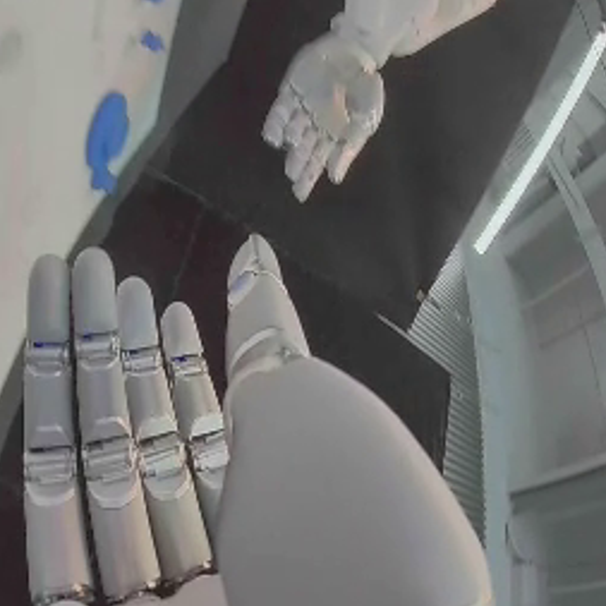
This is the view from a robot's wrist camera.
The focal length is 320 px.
(1) how far apart the spot at [439, 240] and the spot at [511, 410]
(in m) Round it.
Solution: approx. 1.4 metres
(2) how far apart the spot at [532, 228] and the spot at [504, 255]
(in m) Round it.
Solution: approx. 0.3 metres
(3) how far apart the spot at [523, 453] and the spot at [118, 32]
(in m) Round it.
Solution: approx. 2.5 metres
